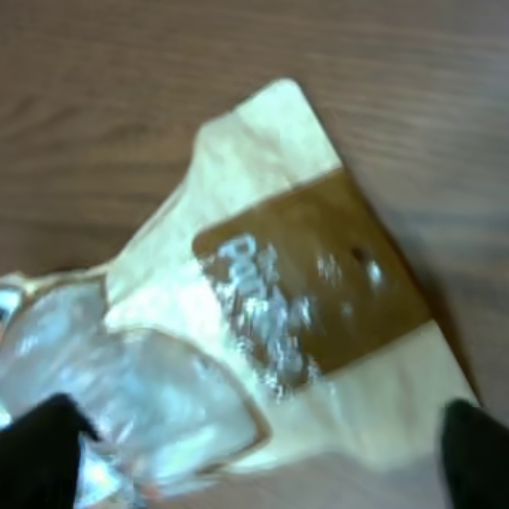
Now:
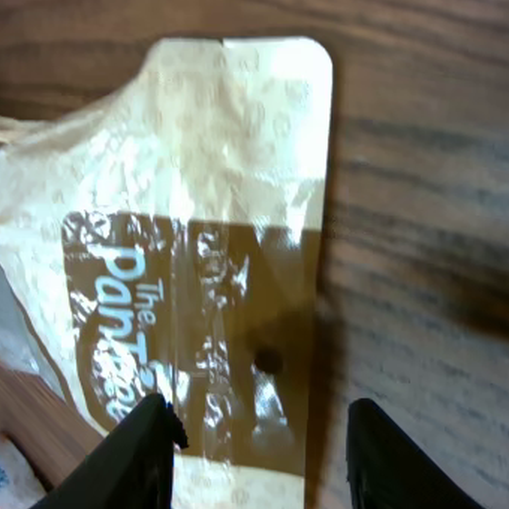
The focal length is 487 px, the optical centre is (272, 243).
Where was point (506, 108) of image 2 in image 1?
[393, 193]
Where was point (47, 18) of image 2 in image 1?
[92, 151]
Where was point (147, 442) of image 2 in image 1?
on the gripper
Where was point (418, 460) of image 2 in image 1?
on the gripper
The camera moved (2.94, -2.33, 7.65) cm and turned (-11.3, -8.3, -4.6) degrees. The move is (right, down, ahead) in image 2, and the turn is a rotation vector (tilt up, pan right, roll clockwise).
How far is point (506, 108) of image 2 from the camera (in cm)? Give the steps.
Match in image 1: (393, 193)
Lens distortion: small
Corrected for the turn = (393, 193) rotated by (11.3, 8.3, 4.6) degrees = (486, 101)
Parallax in x = 486 − 506 = -20 px
Pixels from centre = 486 − 272 = 214 px
Depth = (focal length × move right − pixels from centre × move ahead) / parallax = (487 × 2.94 − 214 × 7.65) / (-20) = (1431.78 − 1637.1) / (-20) = -205.32 / (-20) = 10.3 cm
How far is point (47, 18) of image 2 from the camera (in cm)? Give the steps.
Match in image 1: (92, 151)
Lens distortion: small
Corrected for the turn = (92, 151) rotated by (11.3, 8.3, 4.6) degrees = (172, 40)
Parallax in x = 172 − 47 = 125 px
Pixels from centre = 172 − 272 = -100 px
Depth = (focal length × move right − pixels from centre × move ahead) / parallax = (487 × 2.94 − (-100) × 7.65) / 125 = (1431.78 − (-765)) / 125 = 2196.78 / 125 = 17.6 cm
